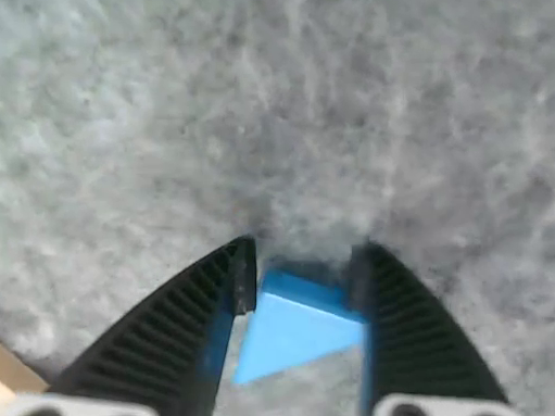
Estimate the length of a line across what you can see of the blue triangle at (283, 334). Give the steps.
Physical size ≈ 2.3 cm
Edge pixels: (249, 324), (338, 351)
Apparent size = √((338 - 249)² + (351 - 324)²) = 93 px
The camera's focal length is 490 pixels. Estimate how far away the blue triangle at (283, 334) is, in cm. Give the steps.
Distance from the camera = focal length × physical size / apparent size = 490 × 2.3 / 93 = 12.1 cm
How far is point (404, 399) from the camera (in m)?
0.077
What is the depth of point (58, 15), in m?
0.099
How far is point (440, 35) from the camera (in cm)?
9.7
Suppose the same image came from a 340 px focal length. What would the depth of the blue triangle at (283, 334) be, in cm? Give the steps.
Distance from the camera = focal length × physical size / apparent size = 340 × 2.3 / 93 = 8.4 cm
